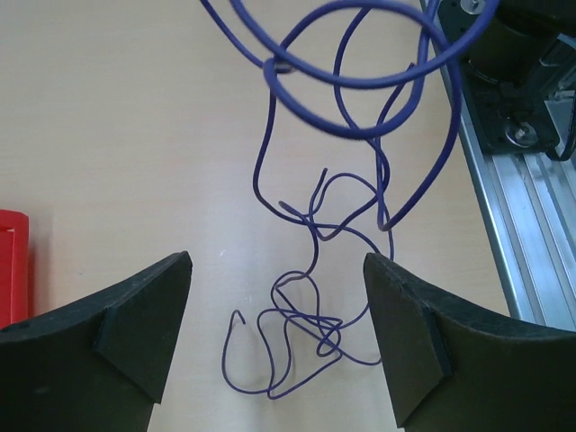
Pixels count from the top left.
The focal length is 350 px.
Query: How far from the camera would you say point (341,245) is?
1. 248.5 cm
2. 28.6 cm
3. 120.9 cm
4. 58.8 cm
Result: 2. 28.6 cm
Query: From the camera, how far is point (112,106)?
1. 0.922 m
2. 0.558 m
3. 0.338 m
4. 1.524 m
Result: 3. 0.338 m
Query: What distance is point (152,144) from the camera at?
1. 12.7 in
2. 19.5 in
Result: 1. 12.7 in
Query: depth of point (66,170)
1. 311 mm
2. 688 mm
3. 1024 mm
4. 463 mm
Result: 1. 311 mm
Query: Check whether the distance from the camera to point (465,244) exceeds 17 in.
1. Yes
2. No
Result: 2. No
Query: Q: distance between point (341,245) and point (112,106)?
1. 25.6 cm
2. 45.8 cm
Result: 1. 25.6 cm
